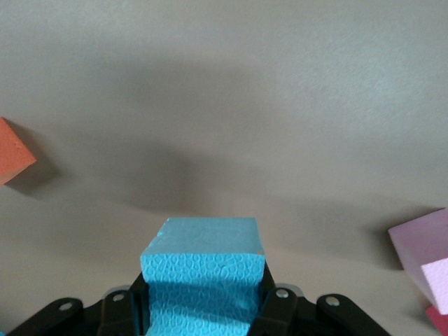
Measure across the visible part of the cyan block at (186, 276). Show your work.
Real size: about 5.6 cm
Edge pixels: (143, 276), (262, 276)
Apparent size = 262 - 143 = 119 px
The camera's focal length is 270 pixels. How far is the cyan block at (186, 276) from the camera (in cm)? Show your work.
Distance from the camera = focal length * real size / apparent size = 270 * 5.6 / 119 = 12.7 cm
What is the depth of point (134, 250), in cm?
33.3
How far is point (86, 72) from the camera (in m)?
0.270
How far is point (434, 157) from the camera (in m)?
0.261
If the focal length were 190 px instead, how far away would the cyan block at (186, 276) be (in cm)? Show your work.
Distance from the camera = focal length * real size / apparent size = 190 * 5.6 / 119 = 8.9 cm
